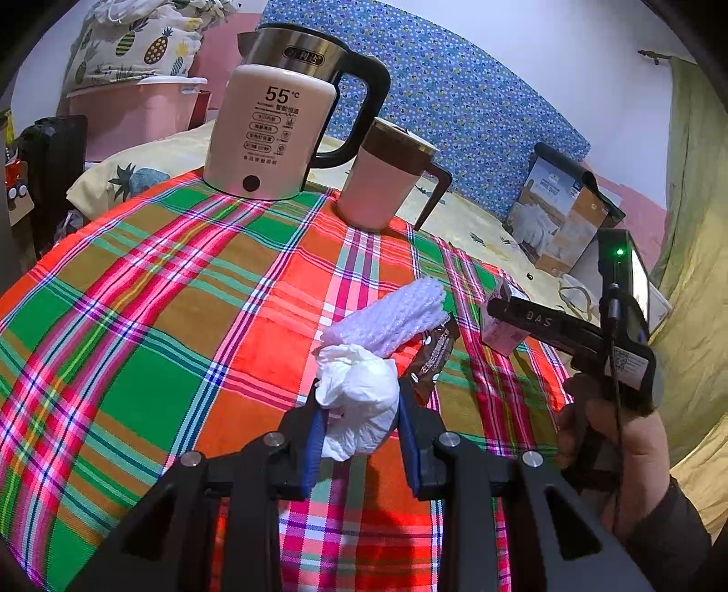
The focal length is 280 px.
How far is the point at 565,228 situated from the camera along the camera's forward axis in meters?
1.01

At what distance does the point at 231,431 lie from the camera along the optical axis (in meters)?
0.12

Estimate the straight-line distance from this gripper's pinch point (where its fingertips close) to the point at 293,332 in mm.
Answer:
66

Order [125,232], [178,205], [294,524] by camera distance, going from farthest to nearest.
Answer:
[178,205]
[125,232]
[294,524]

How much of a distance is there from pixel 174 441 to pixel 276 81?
313 mm

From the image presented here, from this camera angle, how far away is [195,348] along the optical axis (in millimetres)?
135

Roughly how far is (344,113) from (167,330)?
53.31 inches

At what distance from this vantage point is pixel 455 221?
97.2 cm

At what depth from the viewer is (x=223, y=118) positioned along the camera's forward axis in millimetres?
228

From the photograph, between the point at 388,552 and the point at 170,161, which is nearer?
the point at 388,552

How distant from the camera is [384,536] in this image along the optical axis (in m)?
0.10

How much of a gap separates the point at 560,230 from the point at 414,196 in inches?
29.17

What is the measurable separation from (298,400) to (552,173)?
1522mm

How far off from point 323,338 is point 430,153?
0.26 metres

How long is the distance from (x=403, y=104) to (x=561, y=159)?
0.80m

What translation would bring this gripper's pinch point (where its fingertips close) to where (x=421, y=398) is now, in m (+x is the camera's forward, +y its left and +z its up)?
(0.040, -0.039, -0.019)

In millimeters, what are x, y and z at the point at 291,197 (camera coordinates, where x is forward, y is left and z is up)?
(329, 88, 148)

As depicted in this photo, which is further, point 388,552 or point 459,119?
point 459,119

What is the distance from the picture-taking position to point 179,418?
105 mm

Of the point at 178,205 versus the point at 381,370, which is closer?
the point at 381,370

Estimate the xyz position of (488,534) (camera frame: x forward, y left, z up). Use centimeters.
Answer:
(4.1, -2.7, -4.7)

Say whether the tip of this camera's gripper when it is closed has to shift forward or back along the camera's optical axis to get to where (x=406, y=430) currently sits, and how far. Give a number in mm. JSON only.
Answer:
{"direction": "back", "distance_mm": 44}

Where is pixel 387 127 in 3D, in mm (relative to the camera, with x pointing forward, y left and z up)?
(258, -30, 205)

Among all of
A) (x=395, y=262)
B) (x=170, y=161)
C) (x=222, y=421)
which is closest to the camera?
(x=222, y=421)

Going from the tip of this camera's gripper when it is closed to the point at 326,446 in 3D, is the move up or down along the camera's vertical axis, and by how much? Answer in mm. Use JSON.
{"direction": "down", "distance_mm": 19}

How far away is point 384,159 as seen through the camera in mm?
281

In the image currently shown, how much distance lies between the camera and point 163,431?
96 mm
